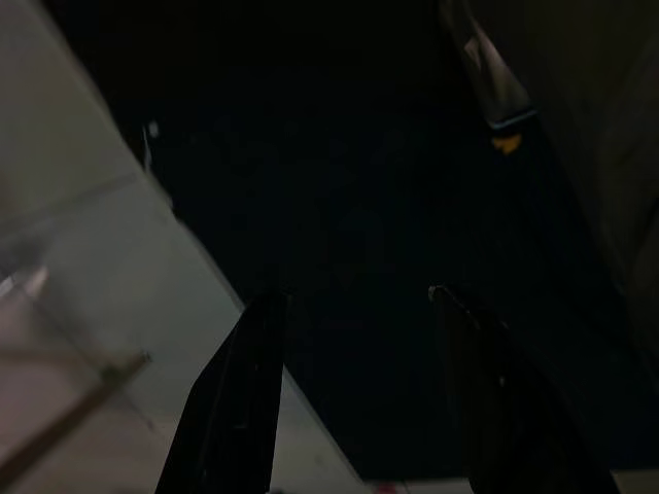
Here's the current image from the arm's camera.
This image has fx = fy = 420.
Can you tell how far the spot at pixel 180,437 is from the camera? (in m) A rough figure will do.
about 0.07m
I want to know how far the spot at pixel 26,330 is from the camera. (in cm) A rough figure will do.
about 87cm
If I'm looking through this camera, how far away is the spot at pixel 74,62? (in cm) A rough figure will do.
about 60cm
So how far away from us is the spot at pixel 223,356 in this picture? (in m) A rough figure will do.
about 0.08m
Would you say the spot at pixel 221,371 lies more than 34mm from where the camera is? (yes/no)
yes
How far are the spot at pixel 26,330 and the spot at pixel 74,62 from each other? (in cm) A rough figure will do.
about 59cm
